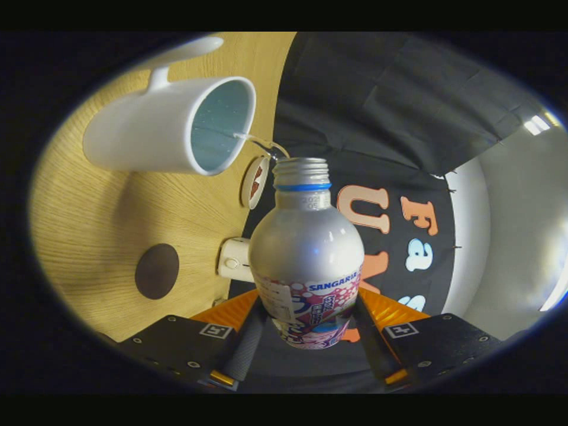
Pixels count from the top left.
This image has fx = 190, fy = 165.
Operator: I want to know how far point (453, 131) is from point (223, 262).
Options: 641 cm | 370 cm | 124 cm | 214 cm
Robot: 124 cm
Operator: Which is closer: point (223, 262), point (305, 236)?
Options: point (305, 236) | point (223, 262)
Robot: point (305, 236)
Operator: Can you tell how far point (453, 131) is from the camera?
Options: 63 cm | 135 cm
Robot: 63 cm
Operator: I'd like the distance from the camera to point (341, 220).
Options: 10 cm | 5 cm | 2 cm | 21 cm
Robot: 10 cm
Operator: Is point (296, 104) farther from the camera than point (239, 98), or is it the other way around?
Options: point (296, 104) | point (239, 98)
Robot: point (296, 104)
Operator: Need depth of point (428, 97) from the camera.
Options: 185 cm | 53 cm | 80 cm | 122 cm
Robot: 53 cm
